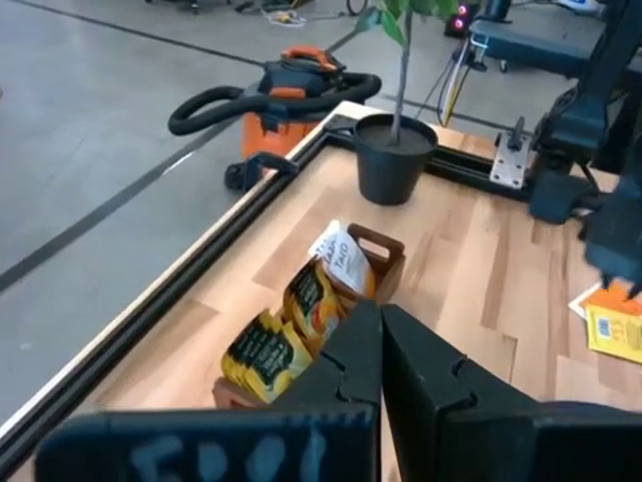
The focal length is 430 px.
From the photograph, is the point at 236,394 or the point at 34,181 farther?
the point at 34,181

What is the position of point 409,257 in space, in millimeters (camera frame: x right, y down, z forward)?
(117, 22, 564)

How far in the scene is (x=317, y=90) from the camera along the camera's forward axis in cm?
172.7

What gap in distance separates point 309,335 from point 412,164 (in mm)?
292

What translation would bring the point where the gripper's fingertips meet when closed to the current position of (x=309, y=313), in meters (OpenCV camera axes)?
(-0.027, 0.050, 0.307)

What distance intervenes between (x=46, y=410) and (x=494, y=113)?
9.886ft

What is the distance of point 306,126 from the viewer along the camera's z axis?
176.6cm

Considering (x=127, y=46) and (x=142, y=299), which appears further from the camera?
(x=127, y=46)

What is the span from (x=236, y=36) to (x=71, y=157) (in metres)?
2.042

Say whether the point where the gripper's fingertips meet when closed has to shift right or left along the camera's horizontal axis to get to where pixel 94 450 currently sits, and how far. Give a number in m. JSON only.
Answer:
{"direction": "left", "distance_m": 0.035}

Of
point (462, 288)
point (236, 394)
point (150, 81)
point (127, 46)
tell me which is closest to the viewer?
point (236, 394)

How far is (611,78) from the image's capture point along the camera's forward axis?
518mm

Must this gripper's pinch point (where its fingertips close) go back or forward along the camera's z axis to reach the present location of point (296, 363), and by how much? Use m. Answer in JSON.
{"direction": "forward", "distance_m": 0.277}

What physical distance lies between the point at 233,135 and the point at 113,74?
1188 mm

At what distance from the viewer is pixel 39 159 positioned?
2.236 metres

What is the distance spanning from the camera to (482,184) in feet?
2.249

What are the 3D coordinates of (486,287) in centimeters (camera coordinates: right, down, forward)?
(20.7, 5.8, 53.1)

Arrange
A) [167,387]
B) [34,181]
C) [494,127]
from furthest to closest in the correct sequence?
[494,127], [34,181], [167,387]

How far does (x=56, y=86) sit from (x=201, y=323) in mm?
3040

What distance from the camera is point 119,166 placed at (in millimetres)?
2220

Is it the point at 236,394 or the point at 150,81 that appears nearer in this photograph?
the point at 236,394

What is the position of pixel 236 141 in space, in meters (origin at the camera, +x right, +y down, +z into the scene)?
(-0.468, -0.554, 2.442)

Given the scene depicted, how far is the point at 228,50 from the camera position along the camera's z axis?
138.12 inches

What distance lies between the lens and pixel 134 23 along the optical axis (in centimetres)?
383.0

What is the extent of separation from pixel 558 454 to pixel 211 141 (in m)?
2.554

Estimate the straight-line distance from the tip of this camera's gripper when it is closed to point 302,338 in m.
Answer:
0.304

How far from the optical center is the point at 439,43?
368.6 centimetres
